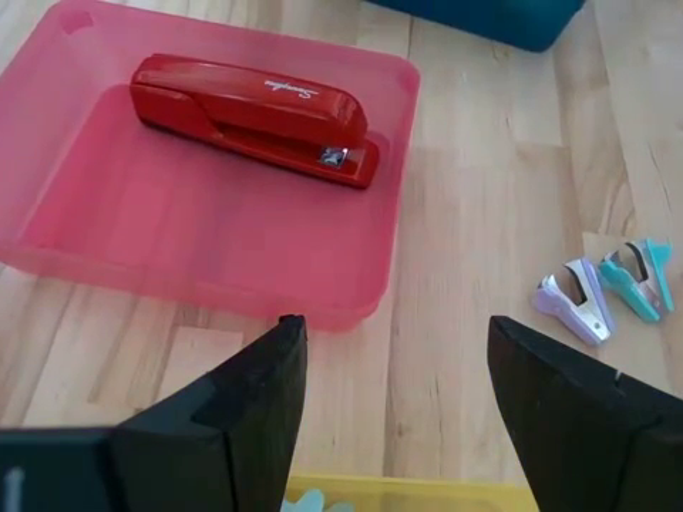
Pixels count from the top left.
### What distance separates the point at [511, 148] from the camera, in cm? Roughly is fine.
36 centimeters.

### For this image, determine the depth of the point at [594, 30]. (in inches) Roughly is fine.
17 inches.

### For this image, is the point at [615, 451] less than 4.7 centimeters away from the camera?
No.

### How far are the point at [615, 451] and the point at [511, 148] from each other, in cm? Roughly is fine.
33 centimeters.

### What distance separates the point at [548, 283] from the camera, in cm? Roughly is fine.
29 centimeters.

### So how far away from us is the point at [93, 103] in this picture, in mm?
358 millimeters.

